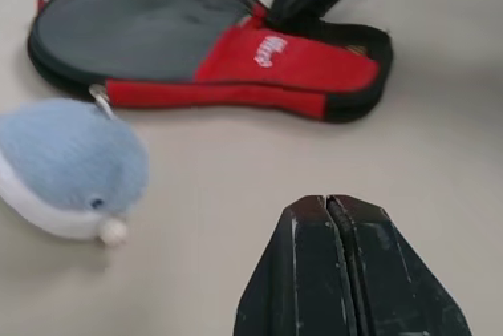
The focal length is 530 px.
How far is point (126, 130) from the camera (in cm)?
25.2
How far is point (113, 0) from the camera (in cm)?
40.8
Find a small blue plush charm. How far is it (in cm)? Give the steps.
Pixel: (65, 162)
Edge pixels: (53, 100), (84, 239)
Apparent size = sqrt((84 - 53)^2 + (239 - 100)^2) = 142 px
True size: about 6.7 cm
Depth = focal length * true size / apparent size = 530 * 6.7 / 142 = 25.0 cm
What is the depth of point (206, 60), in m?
0.352
